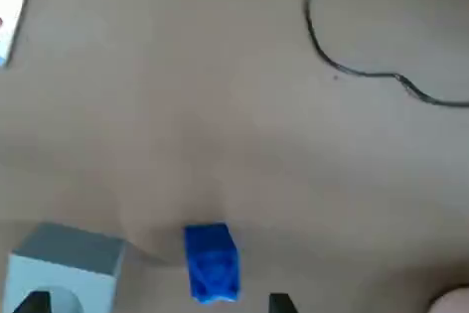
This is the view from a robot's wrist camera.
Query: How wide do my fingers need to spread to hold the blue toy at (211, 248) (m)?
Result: The blue toy at (211, 248): about 0.045 metres.
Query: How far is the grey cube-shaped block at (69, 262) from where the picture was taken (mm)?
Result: It's about 336 millimetres away.
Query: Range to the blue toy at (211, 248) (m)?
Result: The depth is 0.356 metres.
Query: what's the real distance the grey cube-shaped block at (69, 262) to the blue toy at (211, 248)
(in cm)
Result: I'd say 12.7 centimetres.
